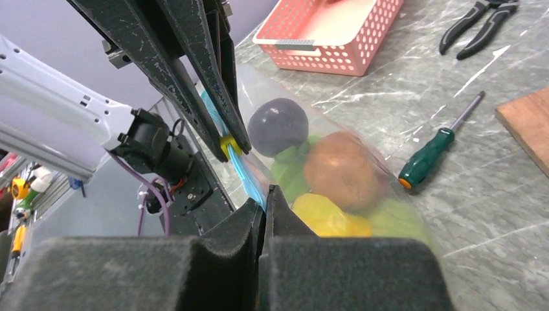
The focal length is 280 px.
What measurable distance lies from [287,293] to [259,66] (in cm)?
62.6

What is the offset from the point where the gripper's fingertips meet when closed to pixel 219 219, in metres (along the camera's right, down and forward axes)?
(-0.091, 0.085, 0.300)

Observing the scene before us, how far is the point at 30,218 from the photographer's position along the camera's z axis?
0.78 meters

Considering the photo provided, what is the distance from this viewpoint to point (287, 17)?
0.56m

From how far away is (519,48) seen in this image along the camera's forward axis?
357mm

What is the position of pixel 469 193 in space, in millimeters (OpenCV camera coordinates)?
(207, 43, 303)

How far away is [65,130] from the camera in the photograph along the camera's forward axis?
2.196ft

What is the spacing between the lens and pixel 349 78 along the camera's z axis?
0.47 m

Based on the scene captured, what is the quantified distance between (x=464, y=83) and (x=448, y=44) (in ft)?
0.24

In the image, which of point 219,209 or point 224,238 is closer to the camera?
point 224,238

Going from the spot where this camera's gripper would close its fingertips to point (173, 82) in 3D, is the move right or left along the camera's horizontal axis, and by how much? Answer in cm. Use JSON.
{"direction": "left", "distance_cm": 4.2}

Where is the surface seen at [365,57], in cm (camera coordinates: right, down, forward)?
(13.5, -15.2, 44.1)

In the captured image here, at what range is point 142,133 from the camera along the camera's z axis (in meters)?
0.44

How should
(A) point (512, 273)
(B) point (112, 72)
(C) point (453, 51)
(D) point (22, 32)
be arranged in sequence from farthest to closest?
(B) point (112, 72) → (D) point (22, 32) → (C) point (453, 51) → (A) point (512, 273)

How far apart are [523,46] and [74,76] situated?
82.1cm

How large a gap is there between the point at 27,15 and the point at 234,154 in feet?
2.16

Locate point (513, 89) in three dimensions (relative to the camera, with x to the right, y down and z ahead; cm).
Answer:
(28.3, -7.9, 33.5)

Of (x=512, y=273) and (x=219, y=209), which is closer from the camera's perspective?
(x=512, y=273)

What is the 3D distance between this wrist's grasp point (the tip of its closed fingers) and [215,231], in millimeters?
66

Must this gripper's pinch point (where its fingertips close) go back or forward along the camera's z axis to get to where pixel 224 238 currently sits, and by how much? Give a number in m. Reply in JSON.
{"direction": "back", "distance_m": 0.073}

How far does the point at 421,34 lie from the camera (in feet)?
1.46

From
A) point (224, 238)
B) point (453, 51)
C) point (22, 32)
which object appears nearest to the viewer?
point (224, 238)

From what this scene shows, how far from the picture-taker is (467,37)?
1.318 feet

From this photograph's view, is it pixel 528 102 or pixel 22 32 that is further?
pixel 22 32

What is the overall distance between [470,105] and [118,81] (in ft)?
2.37

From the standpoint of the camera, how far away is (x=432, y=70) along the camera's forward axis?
1.320ft

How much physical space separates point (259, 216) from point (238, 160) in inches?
1.88
